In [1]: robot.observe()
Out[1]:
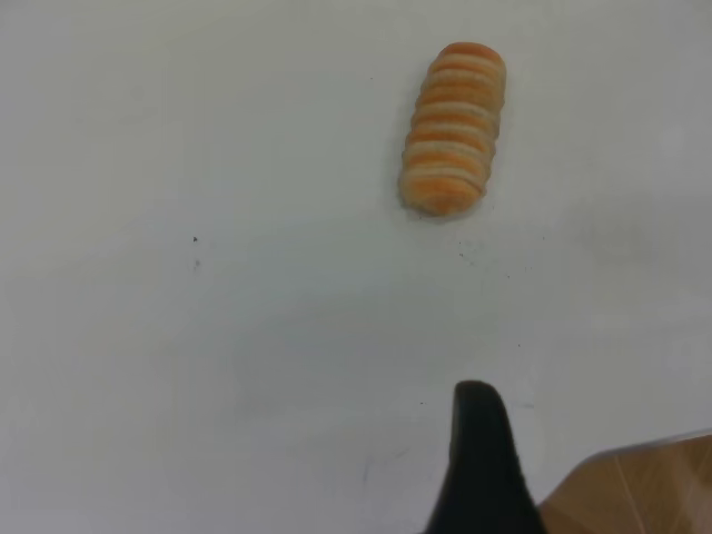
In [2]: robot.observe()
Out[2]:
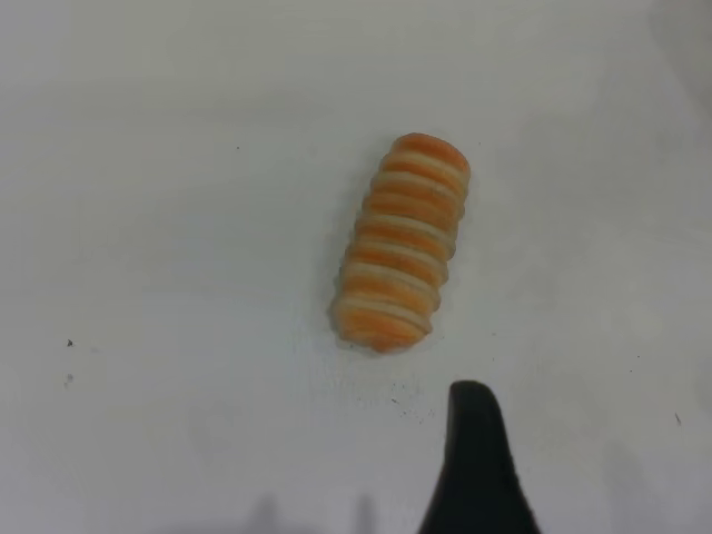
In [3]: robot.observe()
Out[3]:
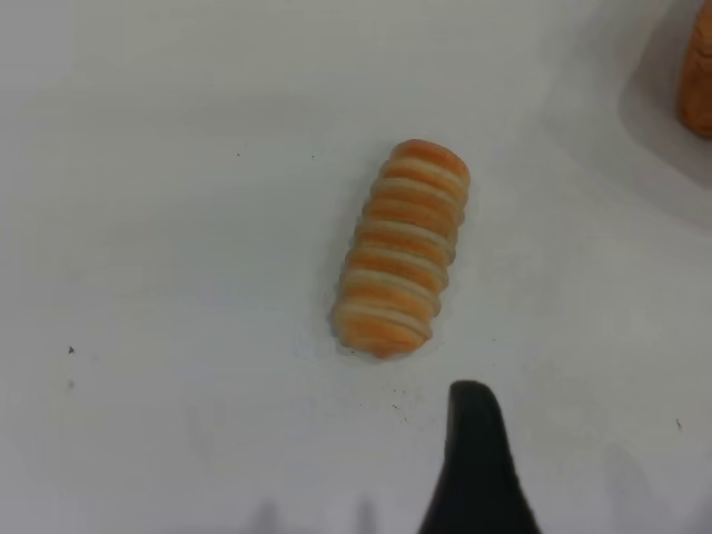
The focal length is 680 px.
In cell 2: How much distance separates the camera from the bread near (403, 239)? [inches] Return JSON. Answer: {"estimate_in": 16.1}
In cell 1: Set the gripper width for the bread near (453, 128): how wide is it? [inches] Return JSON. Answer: {"estimate_in": 2.5}
